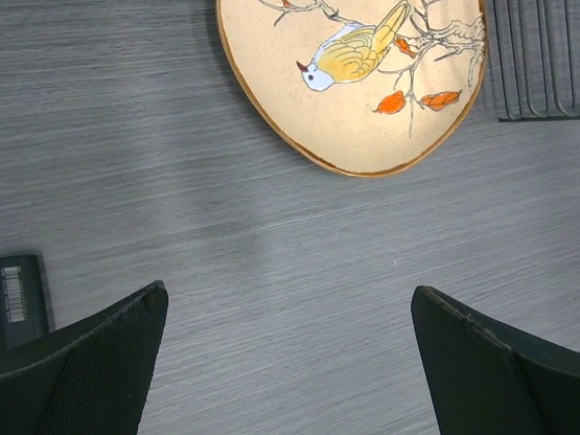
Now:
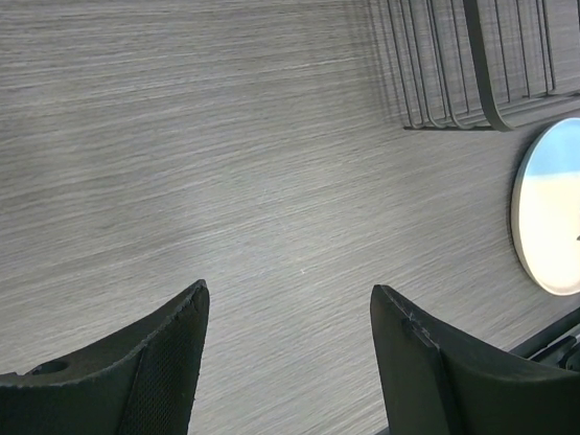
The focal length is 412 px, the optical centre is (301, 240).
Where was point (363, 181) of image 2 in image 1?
[462, 176]
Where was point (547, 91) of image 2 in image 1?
out of view
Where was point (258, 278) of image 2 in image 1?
[352, 265]
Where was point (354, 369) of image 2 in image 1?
hidden
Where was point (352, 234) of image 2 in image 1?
[448, 230]
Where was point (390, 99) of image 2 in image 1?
[496, 94]
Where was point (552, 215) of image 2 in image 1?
out of view
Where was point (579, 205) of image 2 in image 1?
out of view
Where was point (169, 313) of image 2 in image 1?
on the gripper
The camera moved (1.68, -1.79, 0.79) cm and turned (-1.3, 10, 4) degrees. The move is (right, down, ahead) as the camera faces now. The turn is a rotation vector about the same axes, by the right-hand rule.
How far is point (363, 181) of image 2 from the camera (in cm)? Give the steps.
Same point in image 1: (462, 176)
Lens distortion: small
Without the rotation = (462, 176) rotated by (1.3, -10, -4) degrees = (379, 162)
Disparity in y = 162 - 181 = -19 px
Pixels from centre = 162 - 240 = -78 px
Depth = (focal length * move down - pixels from centre * move ahead) / disparity = (412 * (-1.79) - (-78) * 0.79) / (-19) = (-737.48 - (-61.62)) / (-19) = -675.86 / (-19) = 35.6 cm
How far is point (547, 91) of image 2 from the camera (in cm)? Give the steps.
Same point in image 1: out of view, so can't triangulate
Depth ≈ 45.9 cm
